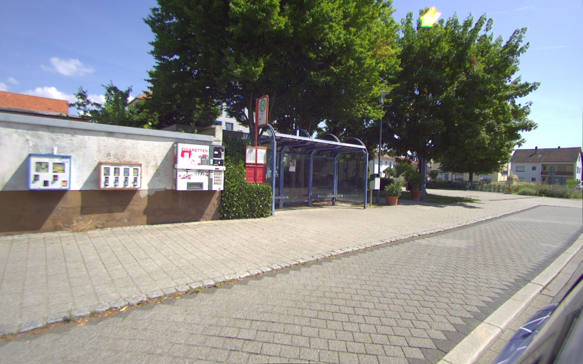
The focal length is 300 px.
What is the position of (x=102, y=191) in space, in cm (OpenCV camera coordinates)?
(-364, 25, 592)

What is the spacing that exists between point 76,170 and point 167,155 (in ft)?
5.58

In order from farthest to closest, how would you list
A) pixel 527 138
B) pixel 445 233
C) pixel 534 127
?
1. pixel 527 138
2. pixel 534 127
3. pixel 445 233

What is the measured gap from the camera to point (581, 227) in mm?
9252

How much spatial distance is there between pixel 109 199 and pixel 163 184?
1.07m

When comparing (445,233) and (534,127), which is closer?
(445,233)

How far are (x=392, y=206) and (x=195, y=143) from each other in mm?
8648

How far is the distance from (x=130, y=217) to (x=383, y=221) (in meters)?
6.26

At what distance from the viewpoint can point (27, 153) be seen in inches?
205

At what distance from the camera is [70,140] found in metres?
5.59

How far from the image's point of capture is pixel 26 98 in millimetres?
39701

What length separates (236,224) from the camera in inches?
279

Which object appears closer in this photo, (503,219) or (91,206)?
(91,206)

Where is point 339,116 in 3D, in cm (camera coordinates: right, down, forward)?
(268, -313, 1566)

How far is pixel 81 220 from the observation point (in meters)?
5.69

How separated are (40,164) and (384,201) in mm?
12566

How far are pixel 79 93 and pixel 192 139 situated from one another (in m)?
4.12

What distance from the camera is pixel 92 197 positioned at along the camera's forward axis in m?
5.81

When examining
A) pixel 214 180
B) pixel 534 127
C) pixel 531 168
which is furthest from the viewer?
pixel 531 168

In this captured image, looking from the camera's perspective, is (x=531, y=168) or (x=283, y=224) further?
(x=531, y=168)

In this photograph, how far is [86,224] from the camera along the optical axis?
5712 mm

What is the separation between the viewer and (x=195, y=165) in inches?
266

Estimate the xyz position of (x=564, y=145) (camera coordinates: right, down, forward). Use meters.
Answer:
(69.21, -7.92, 75.27)
